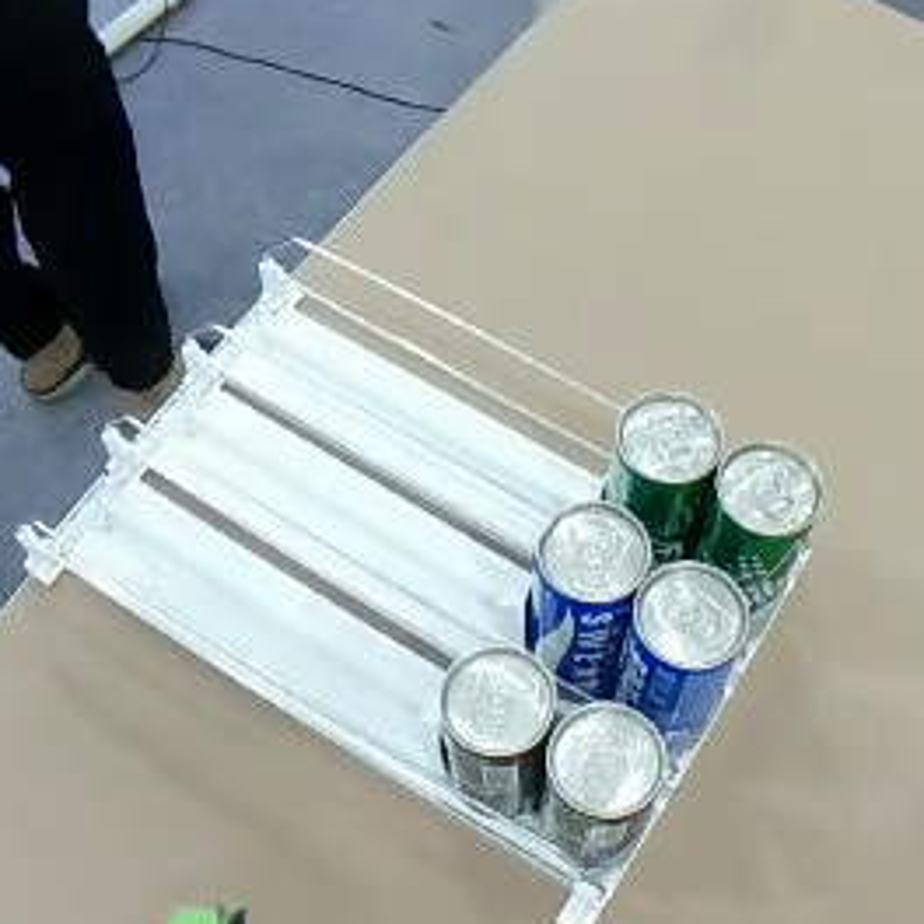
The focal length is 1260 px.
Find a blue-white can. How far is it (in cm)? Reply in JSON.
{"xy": [593, 558], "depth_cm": 56.0}
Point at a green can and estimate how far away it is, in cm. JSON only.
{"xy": [670, 435], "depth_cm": 59.5}
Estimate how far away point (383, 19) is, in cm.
221.7
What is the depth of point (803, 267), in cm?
82.9
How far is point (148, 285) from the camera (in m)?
1.532
